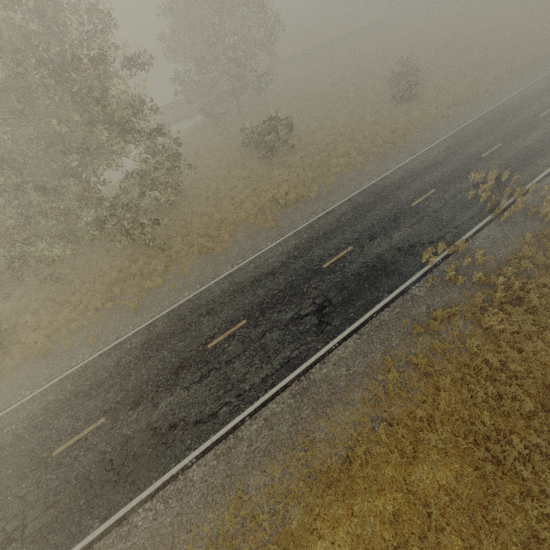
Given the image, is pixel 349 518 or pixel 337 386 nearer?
pixel 349 518

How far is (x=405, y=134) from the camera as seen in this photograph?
23697 mm

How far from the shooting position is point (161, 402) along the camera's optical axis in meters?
12.2

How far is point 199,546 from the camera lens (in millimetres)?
9199

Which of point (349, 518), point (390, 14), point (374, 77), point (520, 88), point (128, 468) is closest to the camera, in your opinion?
point (349, 518)

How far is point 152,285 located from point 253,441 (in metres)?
11.0

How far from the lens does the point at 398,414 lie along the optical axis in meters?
10.8

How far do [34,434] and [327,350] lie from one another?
528 inches

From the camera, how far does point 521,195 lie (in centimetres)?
1583

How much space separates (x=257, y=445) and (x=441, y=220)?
1541cm

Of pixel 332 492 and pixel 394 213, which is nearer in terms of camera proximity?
pixel 332 492

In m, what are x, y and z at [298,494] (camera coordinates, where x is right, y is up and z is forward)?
(0.78, -7.41, 9.41)

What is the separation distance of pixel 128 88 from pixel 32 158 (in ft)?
19.5

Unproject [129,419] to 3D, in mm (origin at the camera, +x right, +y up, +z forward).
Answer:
(-6225, -6185, 11922)

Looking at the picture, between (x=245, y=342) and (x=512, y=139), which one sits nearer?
(x=245, y=342)

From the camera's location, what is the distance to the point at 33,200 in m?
14.8

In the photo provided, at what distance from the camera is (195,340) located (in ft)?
45.6

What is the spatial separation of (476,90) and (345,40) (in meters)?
27.2

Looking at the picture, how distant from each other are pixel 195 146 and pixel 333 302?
2337cm

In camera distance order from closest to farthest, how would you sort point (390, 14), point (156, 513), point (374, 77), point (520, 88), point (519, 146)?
point (156, 513) < point (519, 146) < point (520, 88) < point (374, 77) < point (390, 14)
